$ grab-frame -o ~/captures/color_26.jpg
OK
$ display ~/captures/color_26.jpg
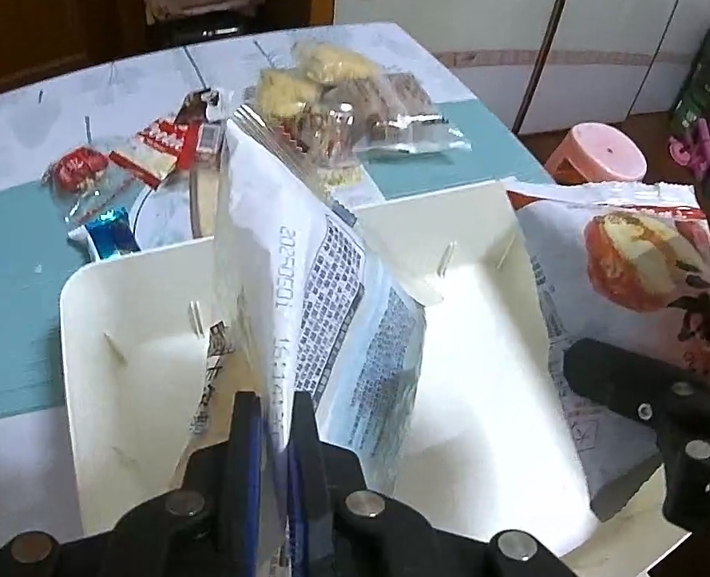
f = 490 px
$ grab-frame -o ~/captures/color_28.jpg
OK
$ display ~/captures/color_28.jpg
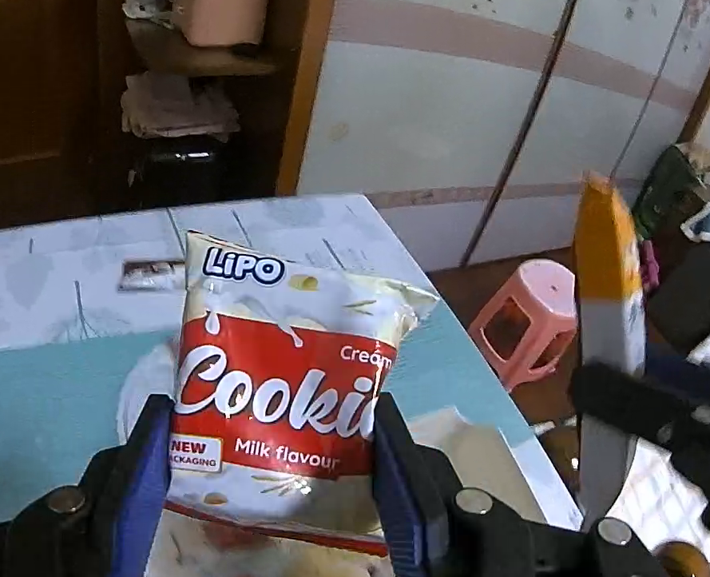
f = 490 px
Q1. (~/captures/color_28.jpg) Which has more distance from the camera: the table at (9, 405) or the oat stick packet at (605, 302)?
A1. The table.

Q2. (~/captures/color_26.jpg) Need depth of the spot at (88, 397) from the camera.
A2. Approx. 21 cm.

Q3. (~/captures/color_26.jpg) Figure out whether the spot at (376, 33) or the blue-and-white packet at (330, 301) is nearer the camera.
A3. The blue-and-white packet at (330, 301).

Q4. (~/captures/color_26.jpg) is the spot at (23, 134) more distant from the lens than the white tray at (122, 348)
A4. Yes.

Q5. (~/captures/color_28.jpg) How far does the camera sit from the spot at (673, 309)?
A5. Approx. 191 cm.

